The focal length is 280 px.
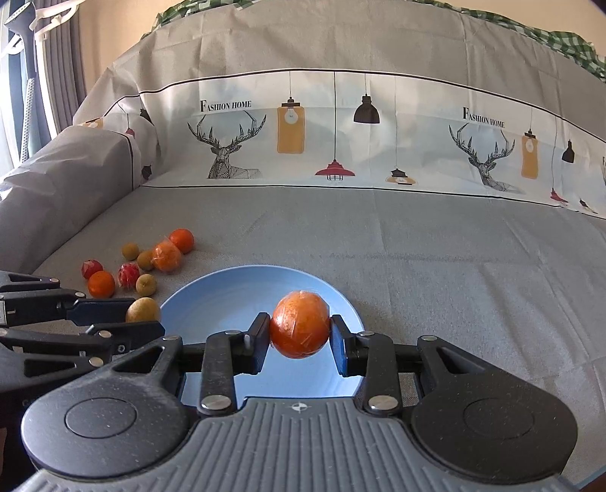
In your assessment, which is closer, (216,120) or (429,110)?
(429,110)

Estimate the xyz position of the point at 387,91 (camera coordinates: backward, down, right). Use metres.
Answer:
(-0.522, -0.354, 0.189)

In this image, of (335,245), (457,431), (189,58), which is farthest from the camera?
(189,58)

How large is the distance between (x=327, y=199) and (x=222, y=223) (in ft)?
0.599

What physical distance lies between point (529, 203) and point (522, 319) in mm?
394

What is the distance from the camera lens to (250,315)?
278 mm

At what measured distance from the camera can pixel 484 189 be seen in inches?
19.95

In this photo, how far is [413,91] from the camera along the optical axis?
51.2cm

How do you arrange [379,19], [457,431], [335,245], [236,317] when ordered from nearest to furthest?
[457,431] → [236,317] → [335,245] → [379,19]

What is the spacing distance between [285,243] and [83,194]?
1.216 feet

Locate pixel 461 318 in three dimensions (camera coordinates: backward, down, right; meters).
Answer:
(-0.265, 0.068, 0.174)

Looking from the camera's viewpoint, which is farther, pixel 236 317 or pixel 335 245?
pixel 335 245

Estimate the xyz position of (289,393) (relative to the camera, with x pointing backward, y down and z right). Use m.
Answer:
(-0.213, 0.113, -0.008)

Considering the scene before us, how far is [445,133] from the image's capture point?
21.22 inches

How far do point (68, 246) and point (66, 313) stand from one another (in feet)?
1.060

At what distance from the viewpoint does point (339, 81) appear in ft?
1.728

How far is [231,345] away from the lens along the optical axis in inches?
3.81

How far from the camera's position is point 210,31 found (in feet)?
1.629

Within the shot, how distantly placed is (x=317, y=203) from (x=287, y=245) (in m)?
0.125

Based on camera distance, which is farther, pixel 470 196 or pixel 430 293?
pixel 470 196

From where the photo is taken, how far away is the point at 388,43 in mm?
475

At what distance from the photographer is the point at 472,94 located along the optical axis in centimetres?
48.8

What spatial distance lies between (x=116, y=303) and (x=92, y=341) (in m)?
0.055
